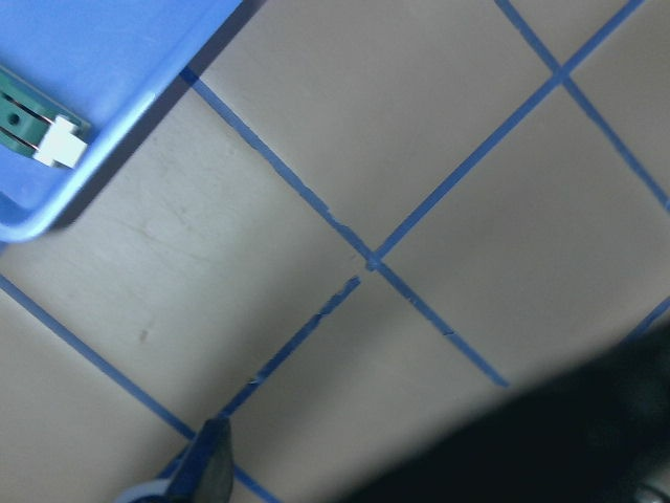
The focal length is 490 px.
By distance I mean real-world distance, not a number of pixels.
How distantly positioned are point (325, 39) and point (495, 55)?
150mm

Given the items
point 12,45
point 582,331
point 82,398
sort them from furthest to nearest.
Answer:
1. point 582,331
2. point 82,398
3. point 12,45

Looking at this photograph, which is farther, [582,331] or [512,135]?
[582,331]

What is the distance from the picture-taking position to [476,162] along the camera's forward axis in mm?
440

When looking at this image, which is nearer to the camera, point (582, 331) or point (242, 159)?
point (242, 159)

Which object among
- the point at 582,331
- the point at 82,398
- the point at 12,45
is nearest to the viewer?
the point at 12,45

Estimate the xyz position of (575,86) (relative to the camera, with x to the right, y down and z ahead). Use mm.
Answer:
(215, -151, 438)

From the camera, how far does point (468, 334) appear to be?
1.530 feet

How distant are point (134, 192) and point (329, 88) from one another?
189 millimetres

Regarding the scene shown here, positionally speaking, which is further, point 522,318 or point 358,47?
point 522,318

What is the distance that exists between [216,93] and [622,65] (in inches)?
14.33

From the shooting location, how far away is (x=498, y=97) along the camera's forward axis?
0.433 m

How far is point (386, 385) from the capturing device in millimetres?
466

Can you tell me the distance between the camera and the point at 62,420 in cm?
43.8

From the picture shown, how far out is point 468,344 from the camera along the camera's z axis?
1.535 feet

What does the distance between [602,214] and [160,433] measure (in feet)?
1.518

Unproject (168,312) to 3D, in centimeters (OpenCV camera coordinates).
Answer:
(-15.2, 5.3, 43.4)

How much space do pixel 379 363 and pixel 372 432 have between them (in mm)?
70

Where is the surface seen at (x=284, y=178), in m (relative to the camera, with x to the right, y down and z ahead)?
(-0.047, -0.066, 0.426)

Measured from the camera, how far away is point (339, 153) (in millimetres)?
427

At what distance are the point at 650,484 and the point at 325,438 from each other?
354 mm

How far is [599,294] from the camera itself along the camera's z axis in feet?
1.554

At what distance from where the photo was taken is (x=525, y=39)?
0.427 metres
